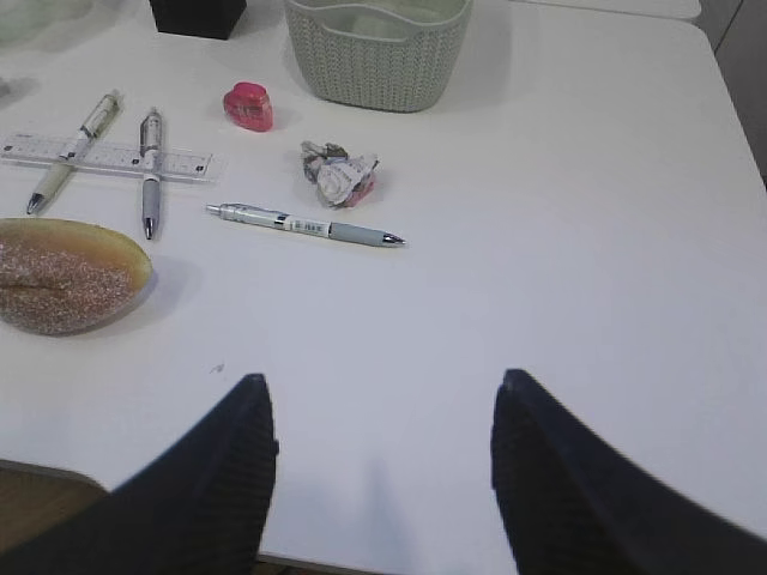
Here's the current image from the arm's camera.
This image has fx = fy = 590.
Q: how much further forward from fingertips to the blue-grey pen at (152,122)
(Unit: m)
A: 0.399 m.
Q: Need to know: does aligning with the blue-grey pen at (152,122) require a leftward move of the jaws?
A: Yes
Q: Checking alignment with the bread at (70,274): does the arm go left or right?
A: Easy: left.
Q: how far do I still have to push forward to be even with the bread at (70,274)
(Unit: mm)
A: Approx. 209 mm.
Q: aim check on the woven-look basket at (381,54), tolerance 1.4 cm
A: No
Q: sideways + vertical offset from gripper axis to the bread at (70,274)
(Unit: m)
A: It's 0.172 m to the left and 0.071 m down.
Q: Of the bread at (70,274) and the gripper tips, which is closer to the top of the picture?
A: The bread at (70,274) is closer to the top edge than the gripper tips.
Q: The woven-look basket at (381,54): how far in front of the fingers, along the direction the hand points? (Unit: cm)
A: 39.8 cm ahead.
